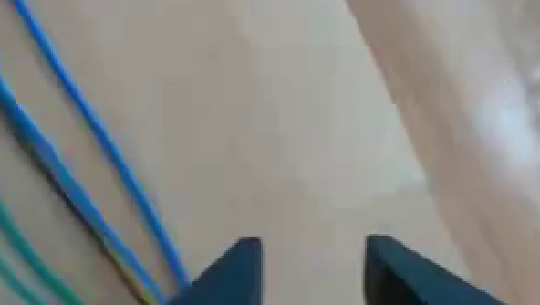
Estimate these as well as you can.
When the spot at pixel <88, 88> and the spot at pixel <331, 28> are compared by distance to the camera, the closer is the spot at pixel <88, 88>.
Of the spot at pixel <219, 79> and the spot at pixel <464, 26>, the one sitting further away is the spot at pixel <464, 26>.
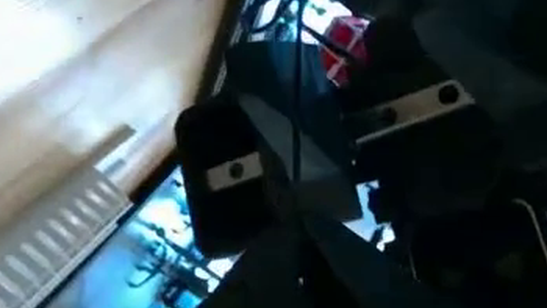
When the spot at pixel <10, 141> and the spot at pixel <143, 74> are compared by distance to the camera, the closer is the spot at pixel <10, 141>.
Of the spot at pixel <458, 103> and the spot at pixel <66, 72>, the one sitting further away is the spot at pixel <66, 72>.
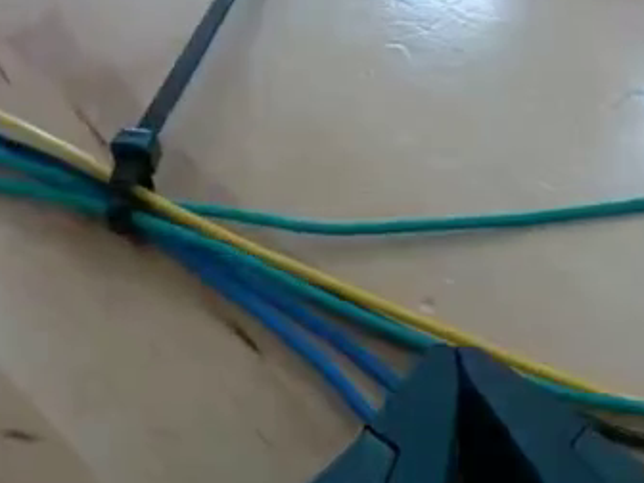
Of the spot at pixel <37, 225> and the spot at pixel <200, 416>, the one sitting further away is the spot at pixel <37, 225>.
